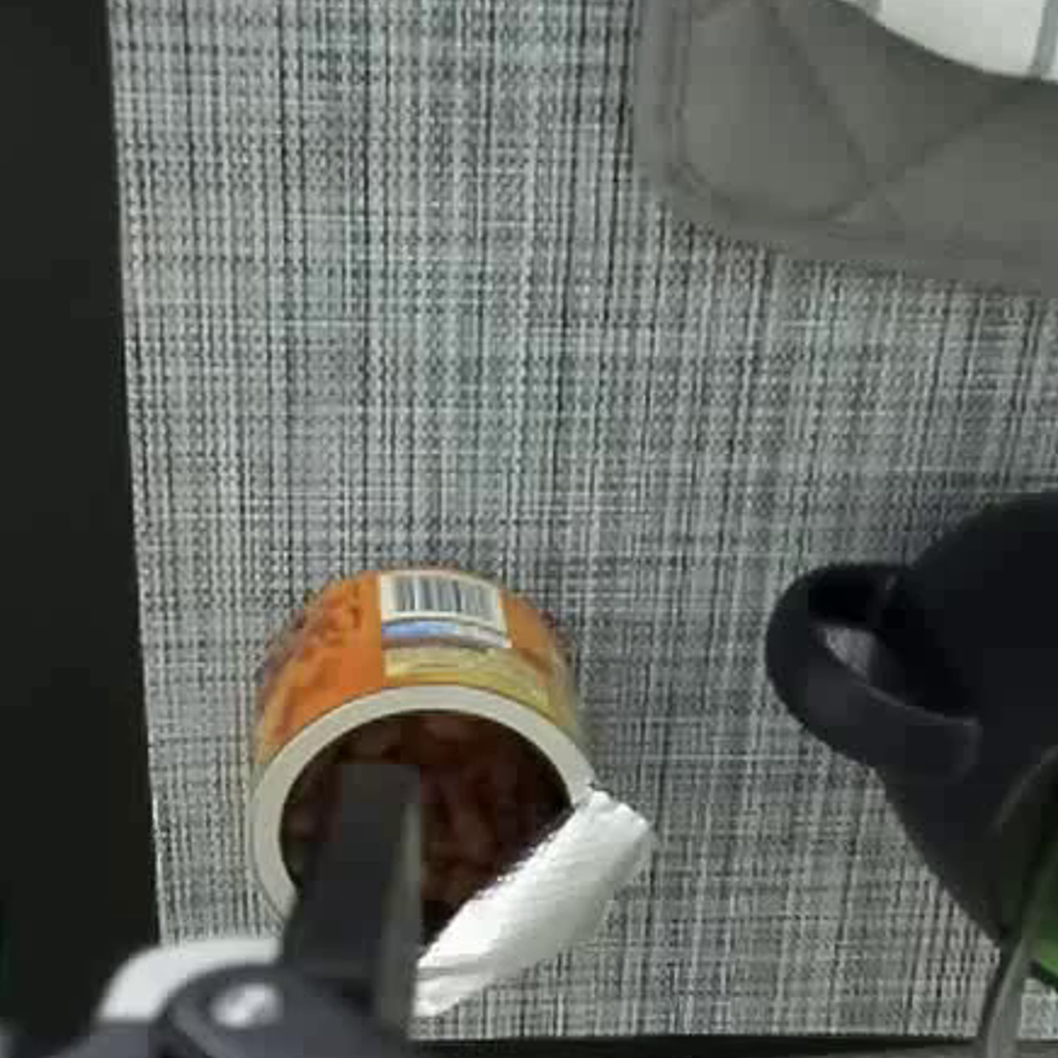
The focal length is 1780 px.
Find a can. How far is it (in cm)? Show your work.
Pixel: (411, 636)
Edges: (253, 766), (563, 652)
Span in the image = √((563 − 253)² + (766 − 652)²) = 330 px
True span ≈ 8.2 cm
Depth = focal length × true span / span in the image = 1780 × 8.2 / 330 = 44.2 cm
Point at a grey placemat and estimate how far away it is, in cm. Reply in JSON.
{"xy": [488, 377], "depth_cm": 43.2}
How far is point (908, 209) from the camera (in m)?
0.416
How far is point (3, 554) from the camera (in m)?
0.441
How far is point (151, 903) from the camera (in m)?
0.502
